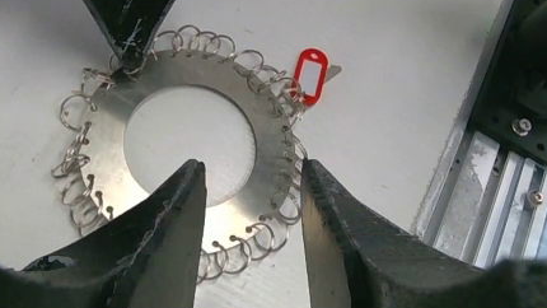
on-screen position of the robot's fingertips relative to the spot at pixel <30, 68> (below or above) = below
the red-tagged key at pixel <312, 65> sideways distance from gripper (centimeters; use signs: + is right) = +4.0
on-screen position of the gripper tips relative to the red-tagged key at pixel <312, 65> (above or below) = below
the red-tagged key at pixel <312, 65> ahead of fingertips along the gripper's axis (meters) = 0.181
